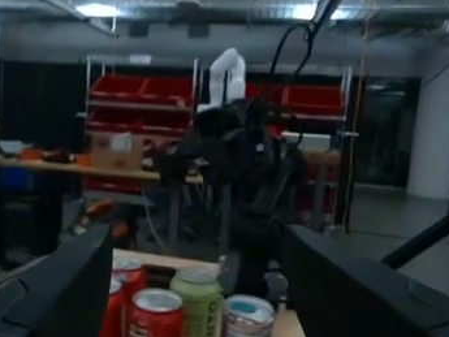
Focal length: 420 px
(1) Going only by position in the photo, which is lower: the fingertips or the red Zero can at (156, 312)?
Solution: In the photo, the red Zero can at (156, 312) appears lower than the fingertips.
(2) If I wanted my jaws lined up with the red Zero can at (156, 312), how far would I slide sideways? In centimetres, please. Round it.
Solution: Just about 2 cm left.
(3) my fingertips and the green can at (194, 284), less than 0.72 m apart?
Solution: Yes
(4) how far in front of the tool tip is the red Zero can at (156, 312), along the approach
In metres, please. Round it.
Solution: Still 0.27 m.
